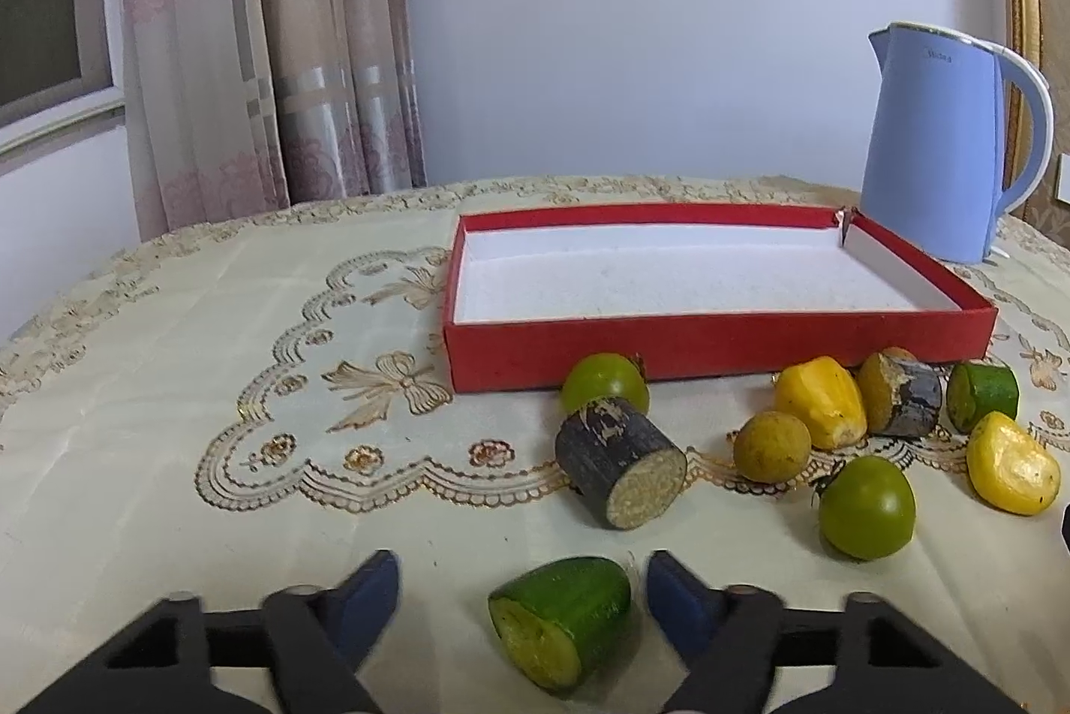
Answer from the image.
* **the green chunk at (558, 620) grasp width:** 4 cm
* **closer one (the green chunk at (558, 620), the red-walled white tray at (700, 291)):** the green chunk
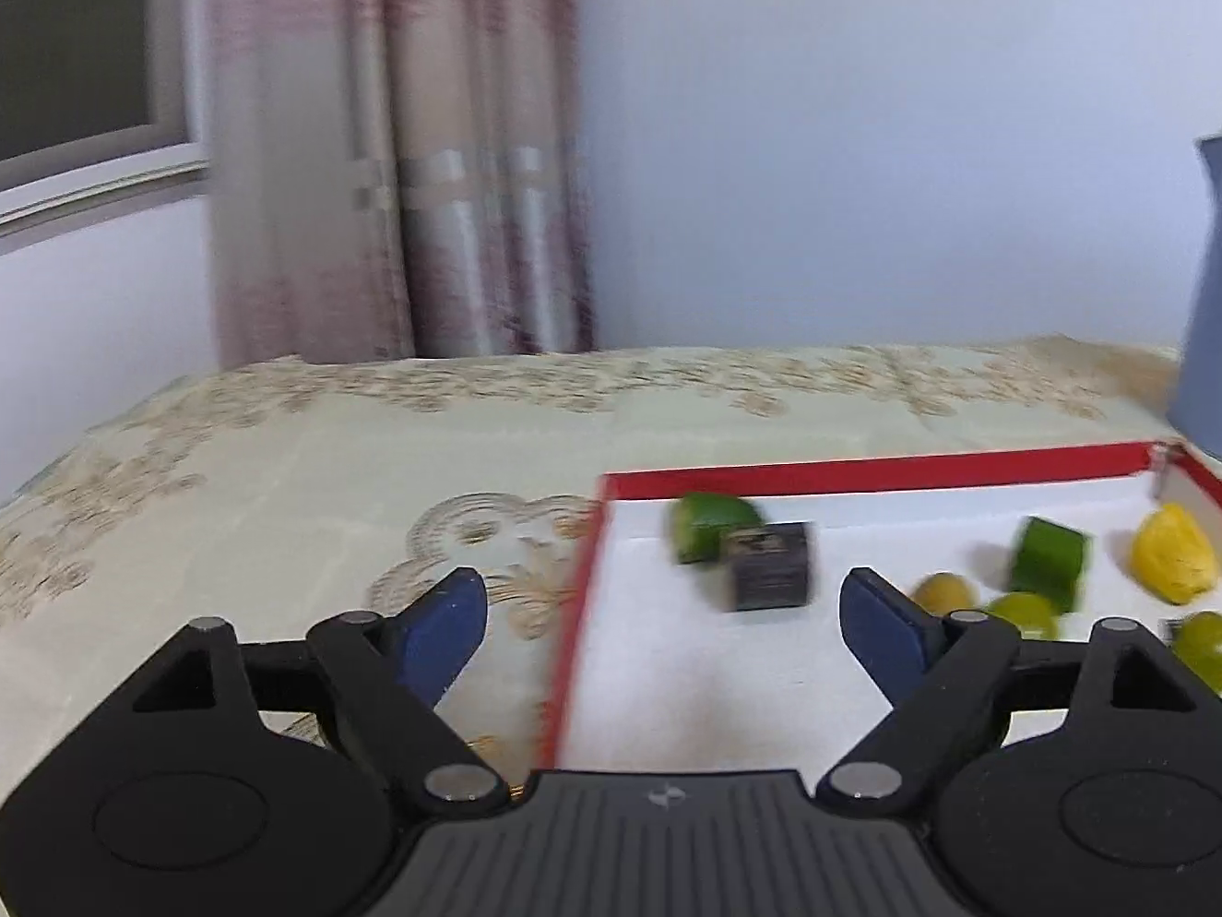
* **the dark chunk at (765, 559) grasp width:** 3 cm
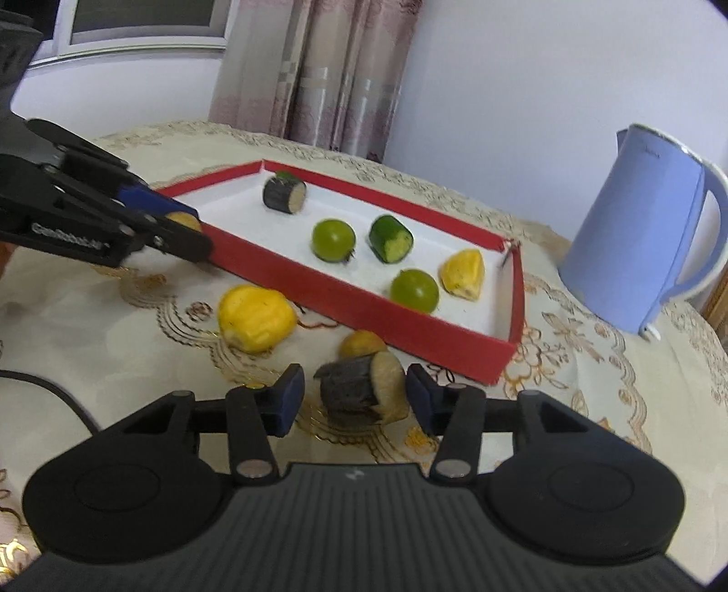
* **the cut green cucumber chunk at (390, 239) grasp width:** 4 cm
